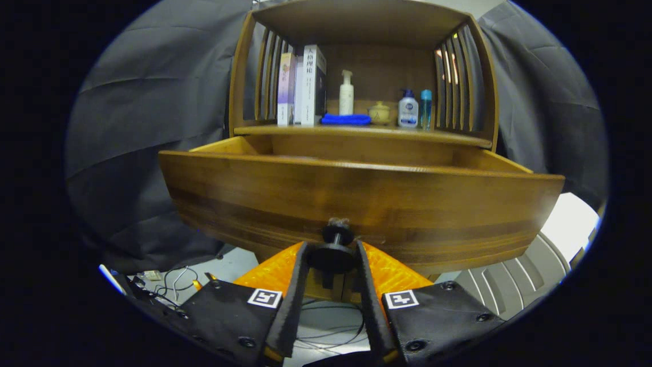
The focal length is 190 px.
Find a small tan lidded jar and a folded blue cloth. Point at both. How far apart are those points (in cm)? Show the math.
Small tan lidded jar: pixel (379, 113), depth ≈ 52.5 cm
Folded blue cloth: pixel (345, 120), depth ≈ 48.1 cm
Offset across the image ≈ 11.3 cm
Depth offset = 52.5 − 48.1 = 4.4 cm
Total distance = √(offset across the image² + depth offset²) = √(11.3² + 4.4²) = 12.1 cm
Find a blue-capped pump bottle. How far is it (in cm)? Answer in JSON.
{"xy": [407, 109], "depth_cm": 50.7}
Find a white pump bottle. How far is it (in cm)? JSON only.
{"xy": [346, 94], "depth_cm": 51.2}
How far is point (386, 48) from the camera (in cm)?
52.5
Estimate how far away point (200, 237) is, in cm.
74.9
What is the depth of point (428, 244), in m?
0.150
